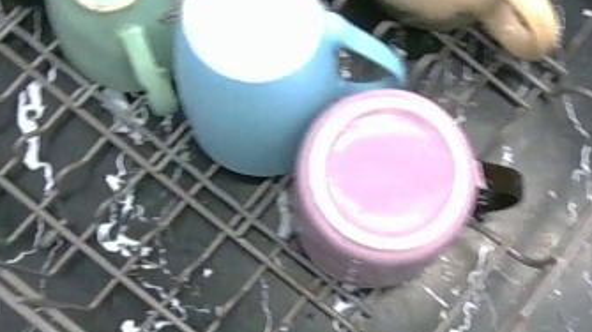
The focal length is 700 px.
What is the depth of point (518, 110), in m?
0.416
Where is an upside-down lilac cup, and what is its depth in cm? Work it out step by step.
Pixel: (384, 182)
Endpoints: (314, 120), (442, 249)
Apparent span = √((442 - 314)² + (249 - 120)²) = 182 px
True span ≈ 8.2 cm
Depth = focal length × true span / apparent span = 700 × 8.2 / 182 = 31.5 cm
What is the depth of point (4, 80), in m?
0.392
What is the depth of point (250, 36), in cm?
29.0
